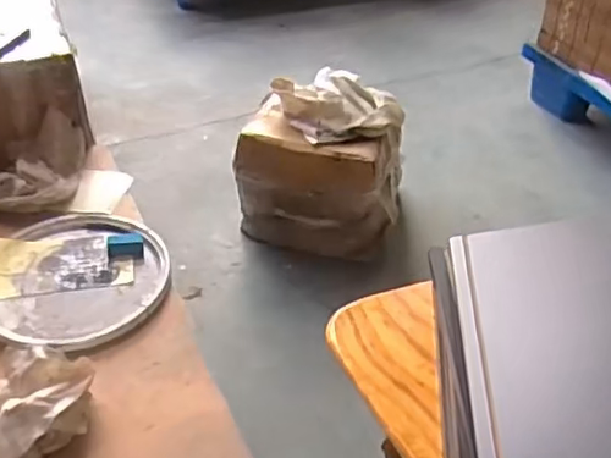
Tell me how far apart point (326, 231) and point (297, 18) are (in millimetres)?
1155

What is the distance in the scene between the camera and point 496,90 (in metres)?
2.070

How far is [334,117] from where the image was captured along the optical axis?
135.3cm

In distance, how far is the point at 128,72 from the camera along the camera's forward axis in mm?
2072

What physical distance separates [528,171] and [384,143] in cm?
48.5

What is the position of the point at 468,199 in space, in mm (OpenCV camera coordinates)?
(360, -65, 1629)

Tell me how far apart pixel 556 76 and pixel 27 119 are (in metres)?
1.292

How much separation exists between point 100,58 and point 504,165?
45.64 inches

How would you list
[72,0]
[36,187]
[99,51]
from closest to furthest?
1. [36,187]
2. [99,51]
3. [72,0]

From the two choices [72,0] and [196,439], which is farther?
[72,0]

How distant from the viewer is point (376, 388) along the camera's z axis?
66.5 cm

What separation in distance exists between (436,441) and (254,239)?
92.6 cm

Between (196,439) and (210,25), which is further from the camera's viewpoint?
(210,25)

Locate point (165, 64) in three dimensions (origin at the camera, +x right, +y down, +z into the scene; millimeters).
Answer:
(-398, -470, 2120)

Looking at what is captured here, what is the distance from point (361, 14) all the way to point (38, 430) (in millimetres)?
1850

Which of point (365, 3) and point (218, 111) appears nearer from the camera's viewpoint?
point (218, 111)

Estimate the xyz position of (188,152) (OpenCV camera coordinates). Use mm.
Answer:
(-269, -178, 1717)

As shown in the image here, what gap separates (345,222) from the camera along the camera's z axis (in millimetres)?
1421

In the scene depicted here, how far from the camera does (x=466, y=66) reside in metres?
2.230

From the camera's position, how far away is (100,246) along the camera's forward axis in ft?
4.067

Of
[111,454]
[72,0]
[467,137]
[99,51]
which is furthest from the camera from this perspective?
[72,0]

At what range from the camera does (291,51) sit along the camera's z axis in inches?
87.93

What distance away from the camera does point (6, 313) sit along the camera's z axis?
3.679ft
